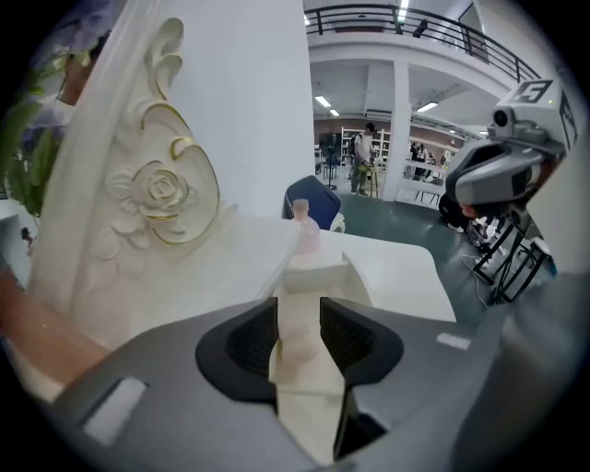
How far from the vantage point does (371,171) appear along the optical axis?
7.901 ft

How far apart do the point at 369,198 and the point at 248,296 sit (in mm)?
2703

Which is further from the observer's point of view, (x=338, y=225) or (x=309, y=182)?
(x=338, y=225)

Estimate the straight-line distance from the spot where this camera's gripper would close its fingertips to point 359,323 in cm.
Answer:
5.9

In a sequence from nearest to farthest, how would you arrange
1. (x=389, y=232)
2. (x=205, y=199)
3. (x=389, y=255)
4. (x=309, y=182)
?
(x=205, y=199) < (x=389, y=255) < (x=309, y=182) < (x=389, y=232)

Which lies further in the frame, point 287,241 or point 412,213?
point 412,213

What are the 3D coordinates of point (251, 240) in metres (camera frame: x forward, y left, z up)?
(0.195, 0.065, -0.009)

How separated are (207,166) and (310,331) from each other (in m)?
0.265

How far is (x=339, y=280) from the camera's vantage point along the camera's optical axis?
182 millimetres

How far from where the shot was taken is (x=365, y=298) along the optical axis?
0.134 meters

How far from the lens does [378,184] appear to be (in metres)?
2.438

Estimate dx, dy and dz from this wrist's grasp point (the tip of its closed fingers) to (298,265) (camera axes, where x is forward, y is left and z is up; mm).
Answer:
(156, 5, -7)

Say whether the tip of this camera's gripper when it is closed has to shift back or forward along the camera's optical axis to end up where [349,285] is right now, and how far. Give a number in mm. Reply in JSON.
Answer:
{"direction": "forward", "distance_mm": 62}

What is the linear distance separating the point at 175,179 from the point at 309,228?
0.230m

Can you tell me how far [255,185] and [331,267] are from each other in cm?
26.5

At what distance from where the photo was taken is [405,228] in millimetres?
1550

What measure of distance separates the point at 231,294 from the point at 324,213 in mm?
598

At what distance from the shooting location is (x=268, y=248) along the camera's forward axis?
7.01 inches

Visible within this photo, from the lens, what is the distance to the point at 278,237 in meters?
0.196

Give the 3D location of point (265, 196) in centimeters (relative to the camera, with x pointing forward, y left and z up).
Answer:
(37.7, 8.8, 10.5)

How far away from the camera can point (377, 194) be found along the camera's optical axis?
7.712 feet

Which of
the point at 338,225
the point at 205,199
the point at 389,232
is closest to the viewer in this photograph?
the point at 205,199

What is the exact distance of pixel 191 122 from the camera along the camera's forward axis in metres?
0.136

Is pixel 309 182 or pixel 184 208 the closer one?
pixel 184 208

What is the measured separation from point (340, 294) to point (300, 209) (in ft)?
0.530

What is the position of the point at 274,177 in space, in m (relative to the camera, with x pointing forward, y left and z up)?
(0.397, 0.067, 0.170)

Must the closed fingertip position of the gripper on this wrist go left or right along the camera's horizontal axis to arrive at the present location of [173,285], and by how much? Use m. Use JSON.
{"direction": "left", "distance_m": 0.156}
